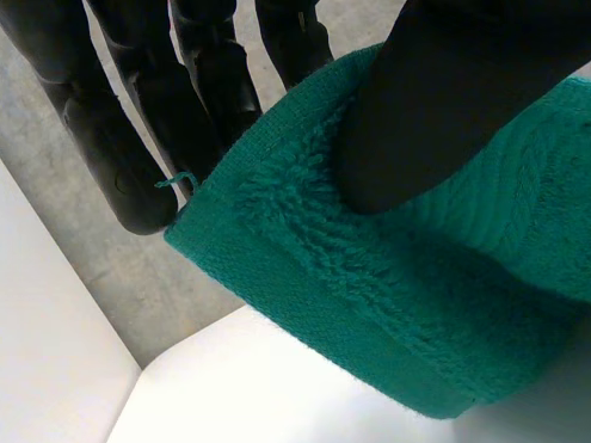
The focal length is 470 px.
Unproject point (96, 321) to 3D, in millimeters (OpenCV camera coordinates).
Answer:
(-258, 130, 590)

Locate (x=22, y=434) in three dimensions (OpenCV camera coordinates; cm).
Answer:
(-23.2, 18.1, 38.1)

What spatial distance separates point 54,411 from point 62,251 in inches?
9.75

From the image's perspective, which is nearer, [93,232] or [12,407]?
[12,407]

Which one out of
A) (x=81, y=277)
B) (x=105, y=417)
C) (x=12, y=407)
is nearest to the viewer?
(x=12, y=407)

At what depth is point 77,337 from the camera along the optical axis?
531 mm

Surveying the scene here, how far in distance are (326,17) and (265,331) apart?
0.396m

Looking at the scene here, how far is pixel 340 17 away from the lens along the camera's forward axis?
0.600 m

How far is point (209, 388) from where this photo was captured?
1.498 feet

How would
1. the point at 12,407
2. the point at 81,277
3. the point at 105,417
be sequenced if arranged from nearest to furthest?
the point at 12,407, the point at 105,417, the point at 81,277

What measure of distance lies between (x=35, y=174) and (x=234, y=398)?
0.408 metres

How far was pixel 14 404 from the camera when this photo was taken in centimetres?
39.2

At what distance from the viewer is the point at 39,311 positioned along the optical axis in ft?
1.625

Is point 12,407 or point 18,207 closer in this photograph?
point 12,407

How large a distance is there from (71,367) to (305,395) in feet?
0.942

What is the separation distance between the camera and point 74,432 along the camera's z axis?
43.9 centimetres

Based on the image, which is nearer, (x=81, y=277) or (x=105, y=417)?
(x=105, y=417)

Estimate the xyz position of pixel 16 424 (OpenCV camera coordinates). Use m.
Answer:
(-0.237, 0.173, 0.381)

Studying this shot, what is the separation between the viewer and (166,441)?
40.4 cm

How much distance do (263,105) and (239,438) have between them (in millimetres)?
410

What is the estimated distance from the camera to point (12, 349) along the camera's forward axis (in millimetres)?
426

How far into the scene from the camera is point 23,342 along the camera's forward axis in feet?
1.461

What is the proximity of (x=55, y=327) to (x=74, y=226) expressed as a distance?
0.159 m
